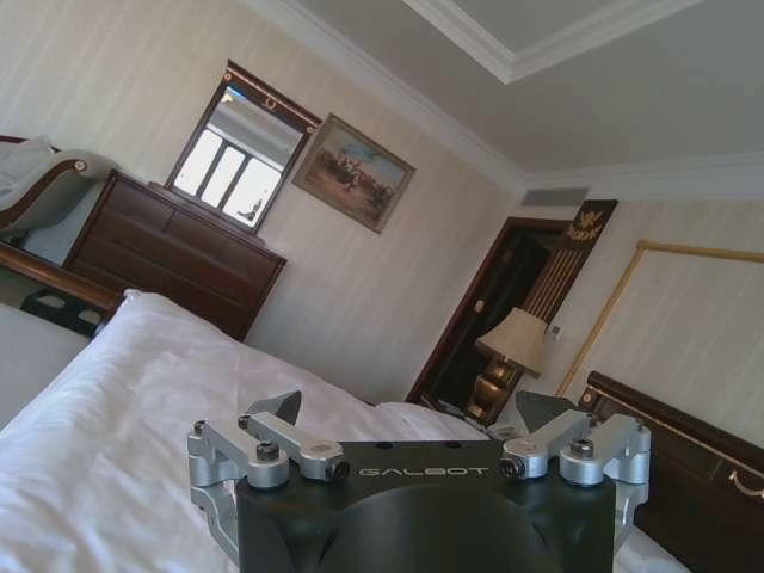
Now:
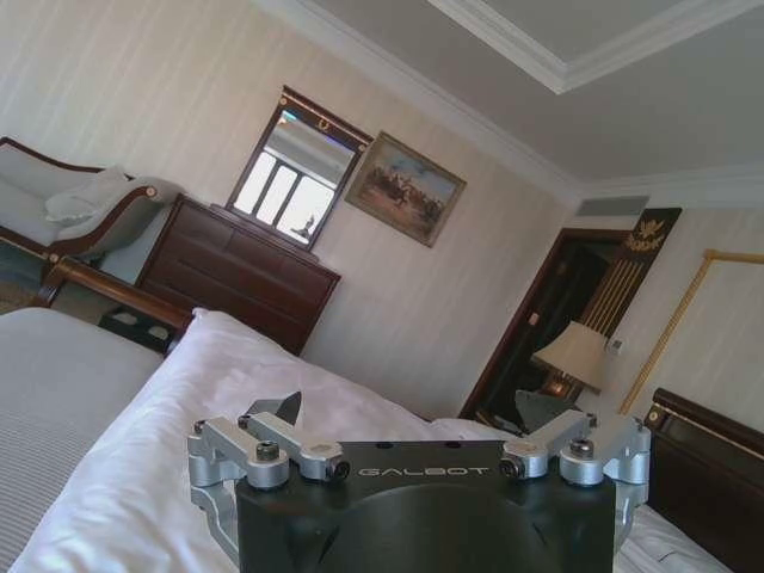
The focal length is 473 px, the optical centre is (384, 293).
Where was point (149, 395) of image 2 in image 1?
[68, 379]
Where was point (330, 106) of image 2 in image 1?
[277, 85]
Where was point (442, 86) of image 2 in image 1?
[392, 70]
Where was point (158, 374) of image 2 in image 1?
[80, 357]
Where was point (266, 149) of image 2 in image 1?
[209, 127]
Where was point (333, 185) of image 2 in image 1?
[280, 167]
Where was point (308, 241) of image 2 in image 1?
[254, 224]
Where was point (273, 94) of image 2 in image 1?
[217, 69]
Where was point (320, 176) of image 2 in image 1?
[268, 157]
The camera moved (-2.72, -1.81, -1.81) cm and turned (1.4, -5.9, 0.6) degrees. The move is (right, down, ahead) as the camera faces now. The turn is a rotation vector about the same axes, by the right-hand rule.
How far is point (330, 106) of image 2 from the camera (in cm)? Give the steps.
Match in image 1: (277, 85)
Lens distortion: small
Without the rotation = (277, 85) rotated by (-1.4, 5.9, -0.6) degrees = (326, 103)
Parallax in x = 326 - 330 = -4 px, too small to triangulate
Depth ≈ 349.8 cm
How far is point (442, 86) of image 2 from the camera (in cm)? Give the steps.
Match in image 1: (392, 70)
Lens distortion: small
Without the rotation = (392, 70) rotated by (-1.4, 5.9, -0.6) degrees = (438, 82)
Parallax in x = 438 - 442 = -4 px, too small to triangulate
Depth ≈ 353.5 cm
